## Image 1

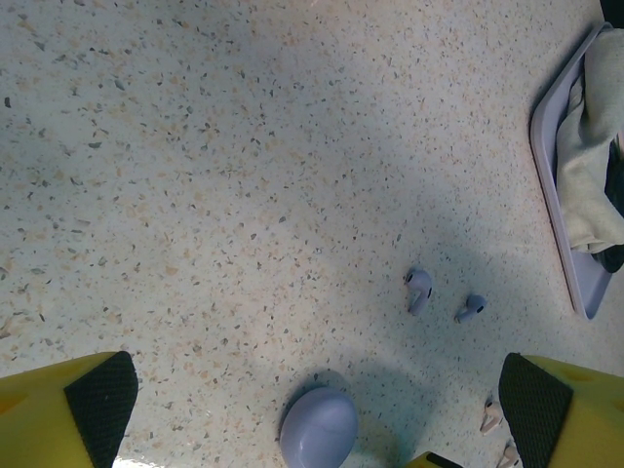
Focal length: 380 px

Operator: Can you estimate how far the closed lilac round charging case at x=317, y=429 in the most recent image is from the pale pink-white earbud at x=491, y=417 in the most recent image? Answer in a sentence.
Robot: The actual distance between the pale pink-white earbud at x=491, y=417 in the most recent image and the closed lilac round charging case at x=317, y=429 in the most recent image is close to 240 millimeters.
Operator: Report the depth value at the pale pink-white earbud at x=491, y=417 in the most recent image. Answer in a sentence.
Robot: Relative to the camera, the pale pink-white earbud at x=491, y=417 in the most recent image sits at a depth of 359 millimeters.
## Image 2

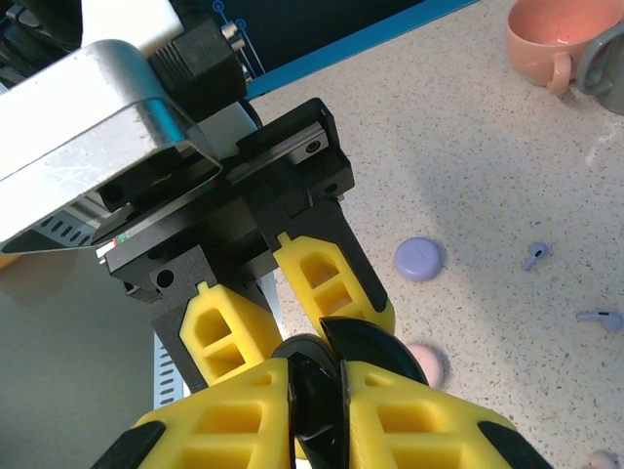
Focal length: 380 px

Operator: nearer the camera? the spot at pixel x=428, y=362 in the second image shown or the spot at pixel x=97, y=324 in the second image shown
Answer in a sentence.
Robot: Of the spot at pixel x=428, y=362 in the second image shown and the spot at pixel x=97, y=324 in the second image shown, the shallower in depth is the spot at pixel x=428, y=362 in the second image shown.
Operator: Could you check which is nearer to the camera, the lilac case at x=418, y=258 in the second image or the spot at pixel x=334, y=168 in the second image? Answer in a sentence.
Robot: Measured from the camera, the closer of the lilac case at x=418, y=258 in the second image and the spot at pixel x=334, y=168 in the second image is the spot at pixel x=334, y=168 in the second image.
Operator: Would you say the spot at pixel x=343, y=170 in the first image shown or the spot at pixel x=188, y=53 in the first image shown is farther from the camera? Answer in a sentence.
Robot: Comparing the spot at pixel x=188, y=53 in the first image shown and the spot at pixel x=343, y=170 in the first image shown, the more distant object is the spot at pixel x=343, y=170 in the first image shown.
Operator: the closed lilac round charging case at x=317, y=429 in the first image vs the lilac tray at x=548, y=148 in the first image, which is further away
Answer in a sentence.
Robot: Between the closed lilac round charging case at x=317, y=429 in the first image and the lilac tray at x=548, y=148 in the first image, the one lying at greater depth is the lilac tray.
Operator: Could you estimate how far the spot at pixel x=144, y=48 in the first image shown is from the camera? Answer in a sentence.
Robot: The range from the camera to the spot at pixel x=144, y=48 in the first image shown is 153 millimeters.
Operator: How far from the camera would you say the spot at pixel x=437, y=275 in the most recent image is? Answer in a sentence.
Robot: From where the picture was taken, the spot at pixel x=437, y=275 in the most recent image is about 407 millimeters away.
